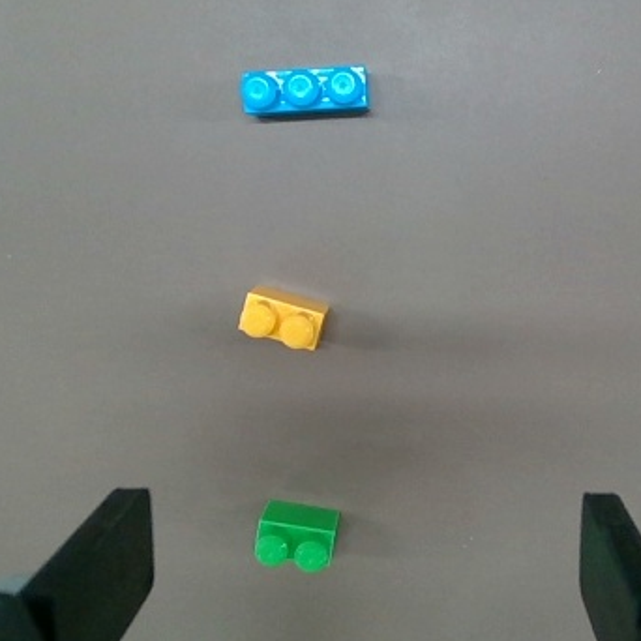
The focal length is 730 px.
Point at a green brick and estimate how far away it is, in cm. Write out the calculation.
Position in the image: (295, 533)
Endpoints: (257, 530), (335, 543)
Size in the image = √((335 - 257)² + (543 - 530)²) = 79 px
Real size ≈ 6.3 cm
Depth = focal length · real size / size in the image = 730 · 6.3 / 79 = 58.2 cm
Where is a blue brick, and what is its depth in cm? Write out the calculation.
Position in the image: (270, 92)
Endpoints: (240, 95), (366, 89)
Size in the image = √((366 - 240)² + (95 - 89)²) = 126 px
Real size ≈ 9.3 cm
Depth = focal length · real size / size in the image = 730 · 9.3 / 126 = 53.9 cm
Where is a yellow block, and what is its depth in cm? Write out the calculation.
Position in the image: (274, 313)
Endpoints: (245, 307), (320, 329)
Size in the image = √((320 - 245)² + (329 - 307)²) = 78 px
Real size ≈ 6.1 cm
Depth = focal length · real size / size in the image = 730 · 6.1 / 78 = 57.1 cm
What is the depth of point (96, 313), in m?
0.605
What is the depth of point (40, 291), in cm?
60.3
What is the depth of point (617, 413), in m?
0.619
